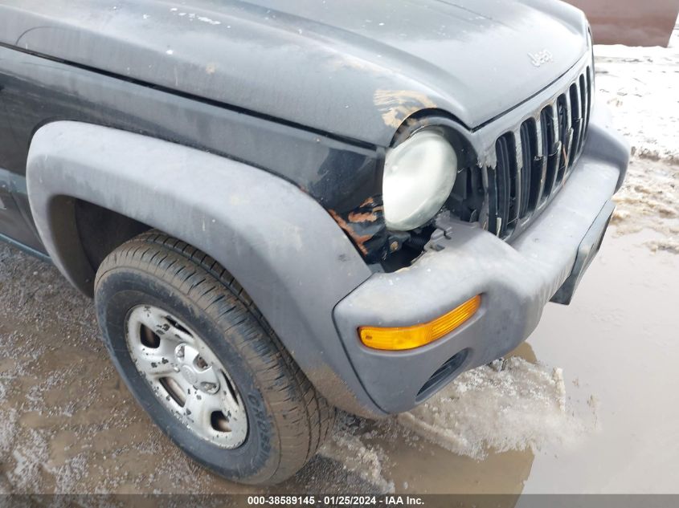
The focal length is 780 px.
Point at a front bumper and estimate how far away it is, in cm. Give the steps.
Position in the image: (485, 277)
Opposite edges: (360, 378), (627, 161)
Span in pixels = sqrt((627 - 360)**2 + (378 - 161)**2) = 344 px
Actual span ~ 76.3 cm
Depth = focal length * actual span / span in pixels = 780 * 76.3 / 344 = 173.0 cm
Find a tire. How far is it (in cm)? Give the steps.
Position in the image: (220, 348)
Opposite edges: (114, 252), (297, 469)
Span in pixels = sqrt((297 - 114)**2 + (469 - 252)**2) = 284 px
Actual span ~ 67.4 cm
Depth = focal length * actual span / span in pixels = 780 * 67.4 / 284 = 185.1 cm
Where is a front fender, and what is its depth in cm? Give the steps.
Position in the image: (212, 225)
Opposite edges: (36, 136), (381, 412)
Span in pixels = sqrt((381 - 36)**2 + (412 - 136)**2) = 442 px
Actual span ~ 93.3 cm
Depth = focal length * actual span / span in pixels = 780 * 93.3 / 442 = 164.6 cm
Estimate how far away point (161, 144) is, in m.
1.756
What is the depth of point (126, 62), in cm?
179.5
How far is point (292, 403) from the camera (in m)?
1.787
